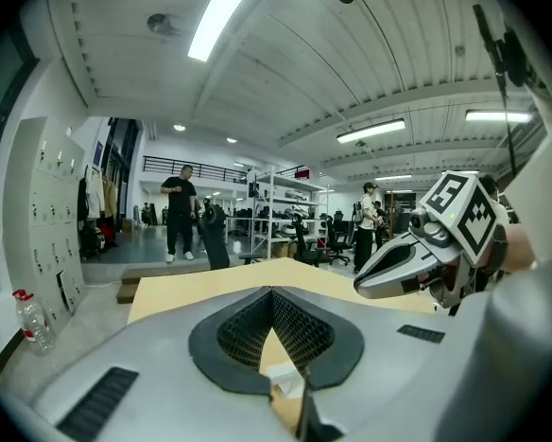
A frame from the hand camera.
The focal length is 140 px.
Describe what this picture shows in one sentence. A wide-angle view over a gripper at a light wooden table, with a second gripper bearing black-and-white markers on the right and people standing in a large workspace with lockers and shelves behind.
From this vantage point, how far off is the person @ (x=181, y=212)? About 2.01 m.
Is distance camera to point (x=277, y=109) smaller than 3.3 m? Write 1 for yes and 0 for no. 1
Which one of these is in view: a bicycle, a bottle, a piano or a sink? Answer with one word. Bottle
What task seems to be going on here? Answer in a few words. Handling a small white item
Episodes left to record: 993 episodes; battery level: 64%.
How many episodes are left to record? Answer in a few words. 993 episodes
